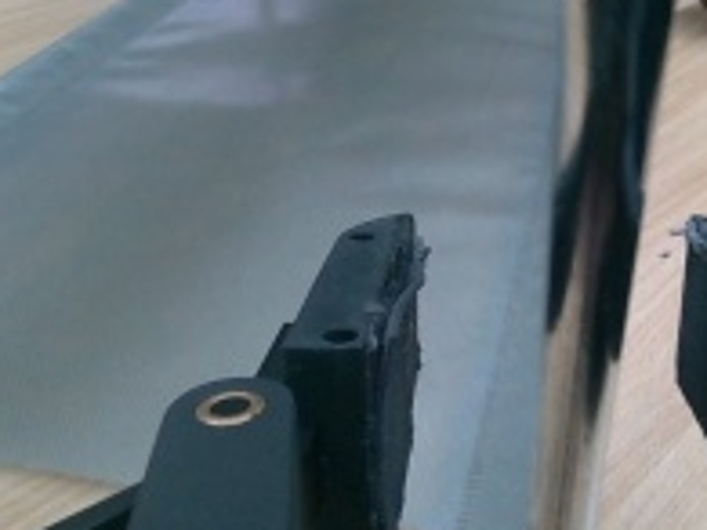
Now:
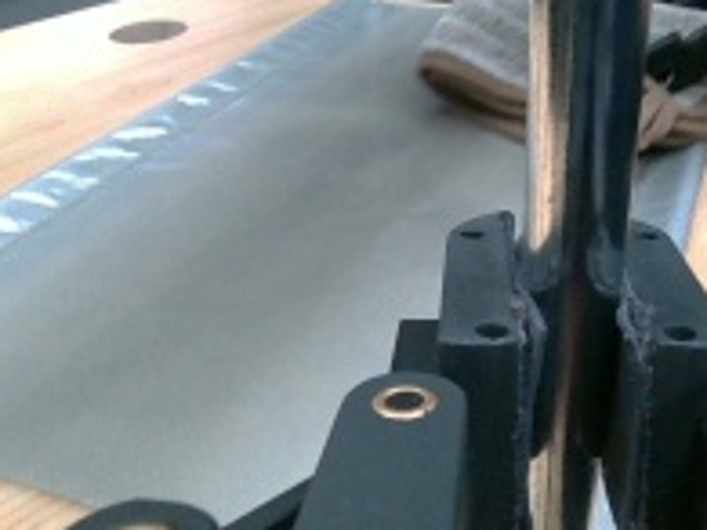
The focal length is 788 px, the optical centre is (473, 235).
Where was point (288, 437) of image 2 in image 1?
hidden
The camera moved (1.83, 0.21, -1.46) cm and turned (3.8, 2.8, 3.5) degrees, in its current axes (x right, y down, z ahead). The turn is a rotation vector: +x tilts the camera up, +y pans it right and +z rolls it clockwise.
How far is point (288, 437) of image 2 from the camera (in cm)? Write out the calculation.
Match in image 1: hidden, so can't triangulate
Depth ≈ 21.8 cm
